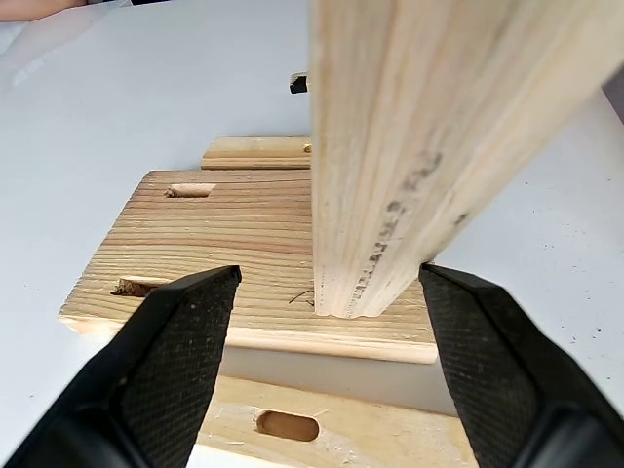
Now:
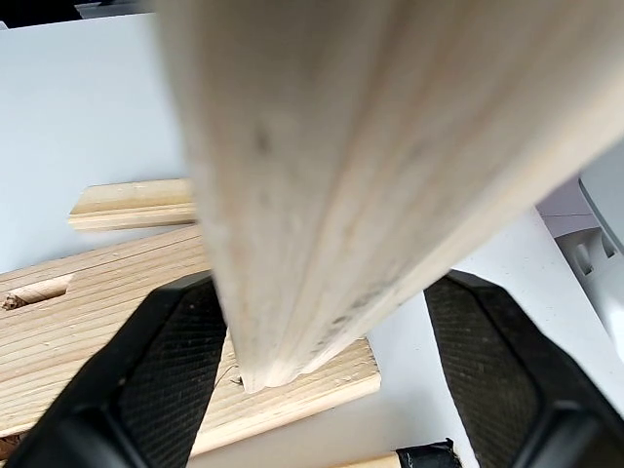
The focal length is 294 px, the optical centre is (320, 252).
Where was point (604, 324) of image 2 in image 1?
out of view
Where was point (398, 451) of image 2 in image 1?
hidden
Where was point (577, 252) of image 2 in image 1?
out of view
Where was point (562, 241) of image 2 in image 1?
out of view
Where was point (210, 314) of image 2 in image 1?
on the gripper
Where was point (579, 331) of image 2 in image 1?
out of view
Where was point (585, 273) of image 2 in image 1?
out of view
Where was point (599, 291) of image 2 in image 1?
out of view
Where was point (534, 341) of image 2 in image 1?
on the gripper
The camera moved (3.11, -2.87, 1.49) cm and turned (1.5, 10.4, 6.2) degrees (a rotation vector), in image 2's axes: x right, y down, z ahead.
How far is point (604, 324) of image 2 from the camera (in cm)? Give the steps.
Match in image 1: out of view, so can't triangulate
Depth ≈ 19.9 cm
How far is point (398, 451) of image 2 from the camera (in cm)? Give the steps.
Match in image 1: hidden, so can't triangulate
Depth ≈ 15.3 cm
